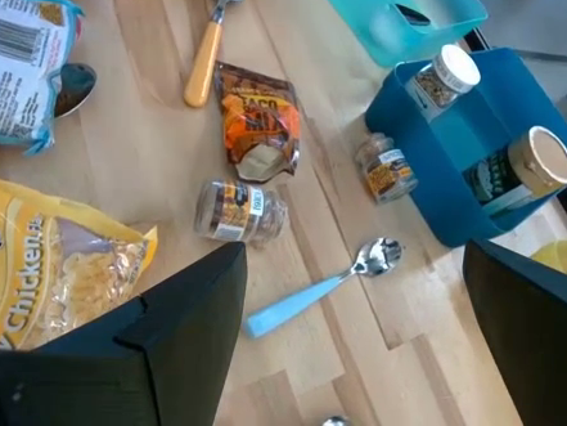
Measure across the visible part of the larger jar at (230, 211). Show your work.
Actual span ≈ 6.0 cm
Edge pixels: (197, 207), (285, 218)
Span in pixels = √((285 - 197)² + (218 - 207)²) = 89 px
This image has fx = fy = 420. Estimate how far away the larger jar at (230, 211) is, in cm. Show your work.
Depth = focal length · actual span / span in pixels = 420 · 6.0 / 89 = 28.3 cm
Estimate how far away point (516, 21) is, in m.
3.069
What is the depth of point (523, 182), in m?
0.366
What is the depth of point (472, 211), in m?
0.368
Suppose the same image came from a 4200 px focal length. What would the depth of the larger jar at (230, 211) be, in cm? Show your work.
Depth = focal length · actual span / span in pixels = 4200 · 6.0 / 89 = 283.1 cm
